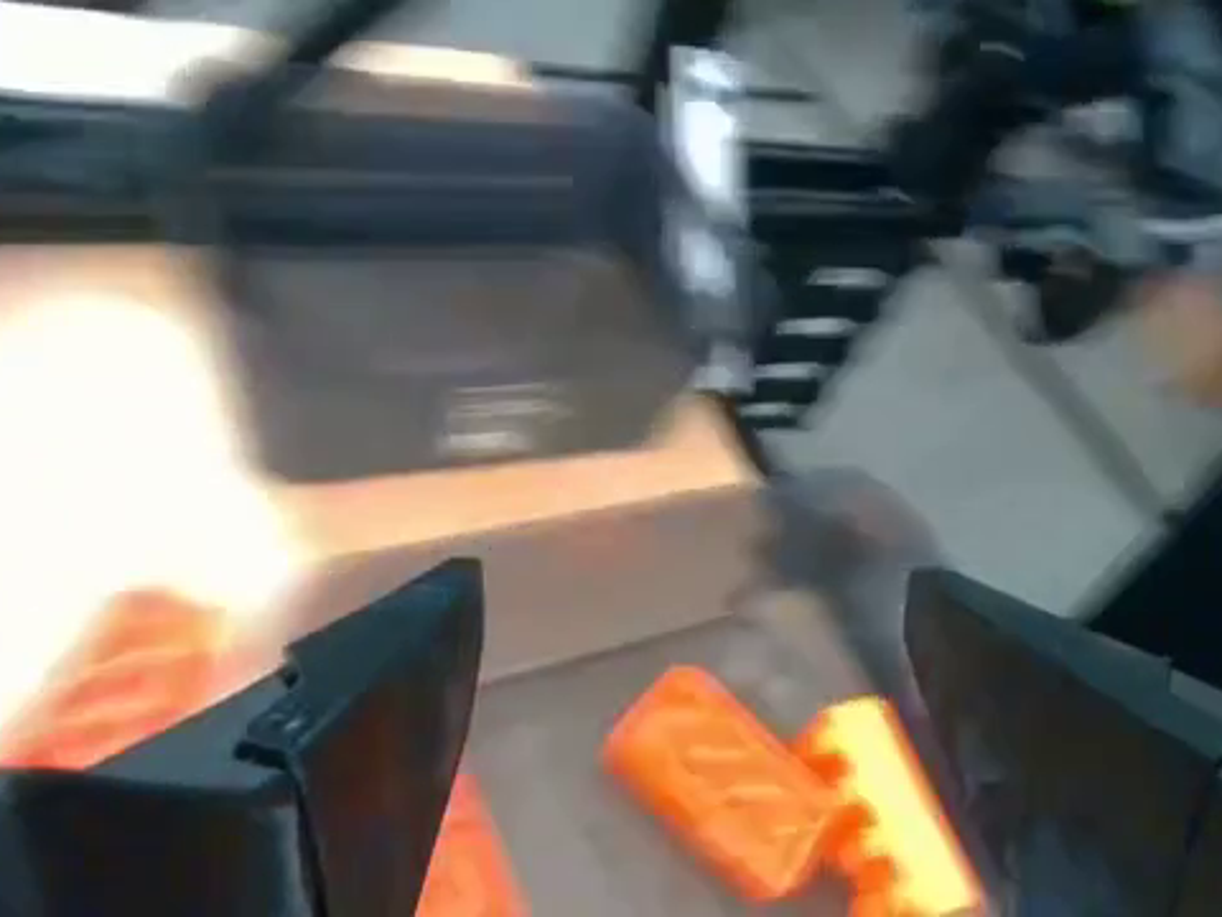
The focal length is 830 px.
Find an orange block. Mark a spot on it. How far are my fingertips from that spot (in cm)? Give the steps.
Where the fingertips would meet: pixel (696, 610), depth ≈ 11.0 cm
Orange block: pixel (729, 788), depth ≈ 25.0 cm
Ahead = object depth - fingertip depth = 25.0 - 11.0 = 14.0 cm
Right of the fingertips ≈ 2.3 cm
Down from the fingertips ≈ 7.9 cm
Distance = √(ahead² + right² + down²) = √(14.0² + 2.3² + 7.9²) = 16.2 cm
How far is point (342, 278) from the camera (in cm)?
36.7
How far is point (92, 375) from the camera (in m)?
0.300
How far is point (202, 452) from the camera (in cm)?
29.4
